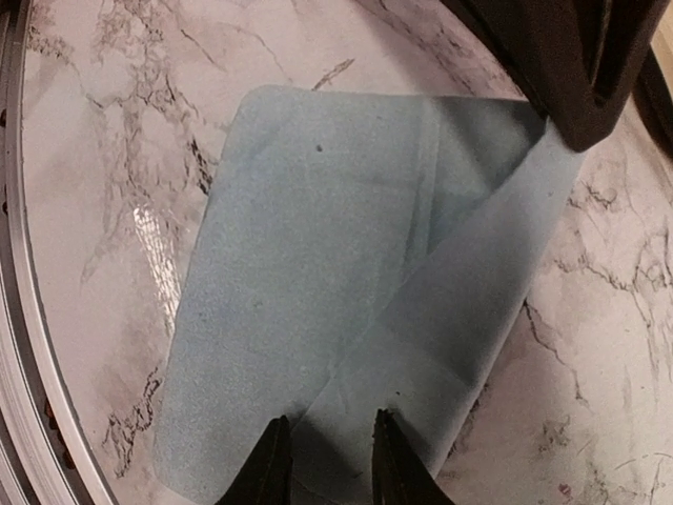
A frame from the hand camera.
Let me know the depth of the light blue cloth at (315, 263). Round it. 10 centimetres
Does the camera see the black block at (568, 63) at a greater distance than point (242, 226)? No
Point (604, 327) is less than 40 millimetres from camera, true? No
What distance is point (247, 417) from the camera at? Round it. 10 centimetres
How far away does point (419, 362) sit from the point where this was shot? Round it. 10 centimetres
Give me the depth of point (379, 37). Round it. 12 centimetres
